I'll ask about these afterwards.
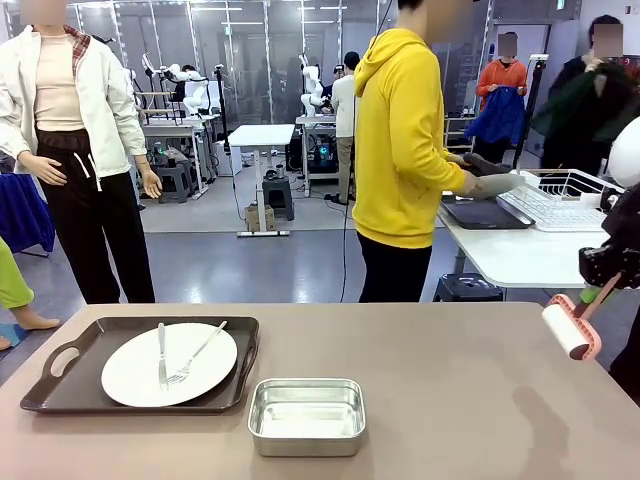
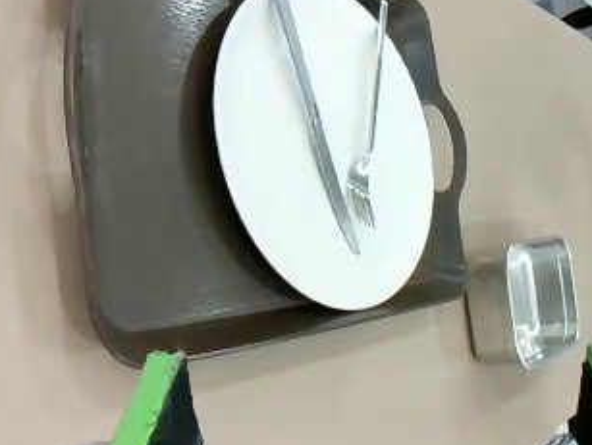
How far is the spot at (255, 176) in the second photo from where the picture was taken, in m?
The camera is 0.457m from the spot at (255, 176) in the second photo.
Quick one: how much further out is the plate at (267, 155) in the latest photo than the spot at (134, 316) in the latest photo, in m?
0.075m, approximately.
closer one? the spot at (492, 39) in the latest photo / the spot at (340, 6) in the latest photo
Looks like the spot at (340, 6) in the latest photo.
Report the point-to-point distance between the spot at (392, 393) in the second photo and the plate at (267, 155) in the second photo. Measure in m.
That's roughly 0.233m.
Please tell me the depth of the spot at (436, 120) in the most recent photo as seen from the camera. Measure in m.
The camera is 0.686m from the spot at (436, 120) in the most recent photo.
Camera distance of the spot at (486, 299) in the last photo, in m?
Close to 0.655m.
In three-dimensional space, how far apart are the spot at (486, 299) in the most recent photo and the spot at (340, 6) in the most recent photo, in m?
It's about 0.310m.
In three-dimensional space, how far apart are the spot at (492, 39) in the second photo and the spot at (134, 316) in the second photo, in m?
Roughly 0.601m.
